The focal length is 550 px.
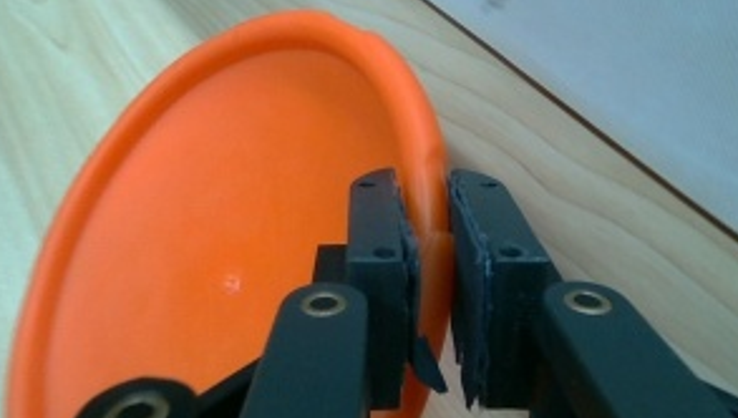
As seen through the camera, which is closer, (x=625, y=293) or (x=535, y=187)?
(x=625, y=293)

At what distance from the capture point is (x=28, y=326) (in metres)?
0.175

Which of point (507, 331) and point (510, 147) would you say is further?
point (510, 147)

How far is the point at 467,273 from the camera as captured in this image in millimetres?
87

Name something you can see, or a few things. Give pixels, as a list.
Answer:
- orange plate (225, 253)

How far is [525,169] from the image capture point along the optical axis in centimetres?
17.7

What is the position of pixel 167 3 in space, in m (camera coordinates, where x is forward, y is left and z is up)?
(0.259, 0.097, 0.099)

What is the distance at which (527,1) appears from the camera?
6.47 inches

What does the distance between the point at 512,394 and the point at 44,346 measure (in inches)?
6.10

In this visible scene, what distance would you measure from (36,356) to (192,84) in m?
0.102

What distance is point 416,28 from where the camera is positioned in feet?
0.720

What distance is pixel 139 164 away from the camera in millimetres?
199

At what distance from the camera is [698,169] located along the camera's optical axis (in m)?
0.145

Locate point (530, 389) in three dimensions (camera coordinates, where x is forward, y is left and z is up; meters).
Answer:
(0.081, -0.024, -0.026)

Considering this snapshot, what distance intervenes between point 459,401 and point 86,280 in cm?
12.7

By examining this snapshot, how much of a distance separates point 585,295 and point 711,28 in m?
0.082

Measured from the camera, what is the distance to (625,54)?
0.143 metres

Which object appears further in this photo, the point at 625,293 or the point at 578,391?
the point at 625,293
